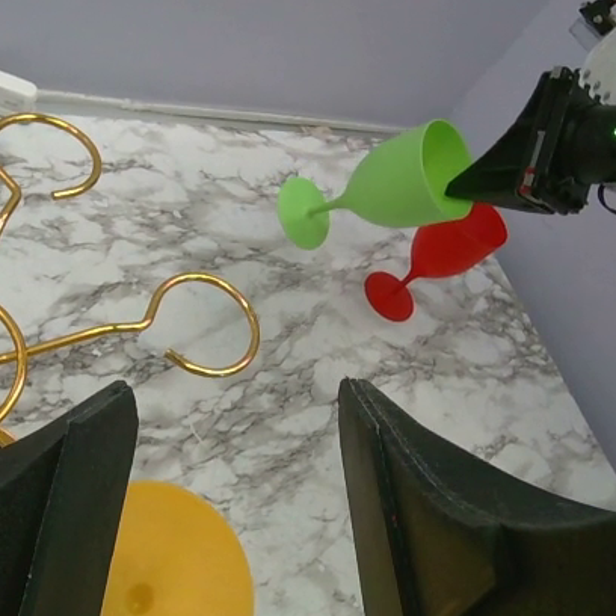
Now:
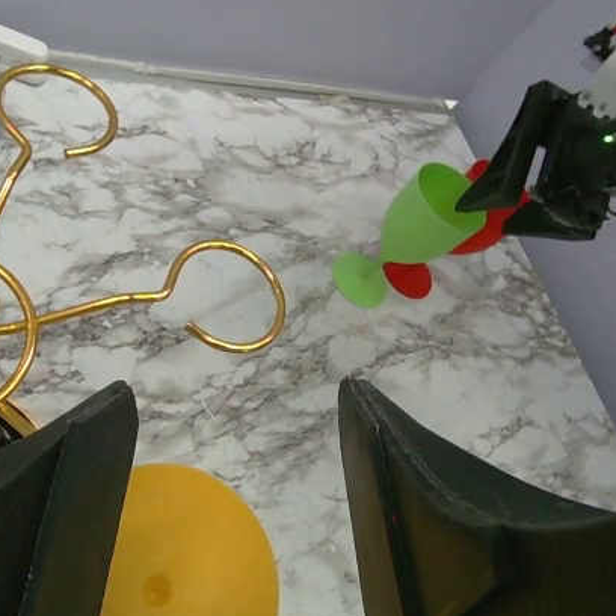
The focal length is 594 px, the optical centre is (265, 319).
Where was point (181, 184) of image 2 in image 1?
[168, 216]
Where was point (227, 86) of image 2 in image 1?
[211, 120]
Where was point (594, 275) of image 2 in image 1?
[571, 295]
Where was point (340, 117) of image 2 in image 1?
[321, 147]
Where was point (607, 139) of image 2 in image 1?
moved
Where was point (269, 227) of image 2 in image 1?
[254, 255]
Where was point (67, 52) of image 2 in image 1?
[56, 91]
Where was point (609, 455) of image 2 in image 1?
[593, 470]
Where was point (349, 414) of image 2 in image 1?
on the gripper
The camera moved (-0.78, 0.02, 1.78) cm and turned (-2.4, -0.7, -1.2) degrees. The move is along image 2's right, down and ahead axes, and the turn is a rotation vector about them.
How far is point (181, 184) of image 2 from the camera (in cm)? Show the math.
Same point in image 1: (168, 216)
Lens distortion: small
With the camera's turn undone = (168, 216) rotated by (2.4, 0.7, 1.2) degrees = (177, 188)
Disparity in x = 177 - 181 = -4 px, too small to triangulate
Depth by eye: about 64.9 cm
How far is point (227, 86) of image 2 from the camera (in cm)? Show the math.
Same point in image 1: (211, 120)
Lens distortion: small
With the camera's turn undone = (211, 120) rotated by (2.4, 0.7, 1.2) degrees = (222, 91)
Disparity in x = 222 - 227 = -5 px, too small to triangulate
Depth by eye: about 75.6 cm
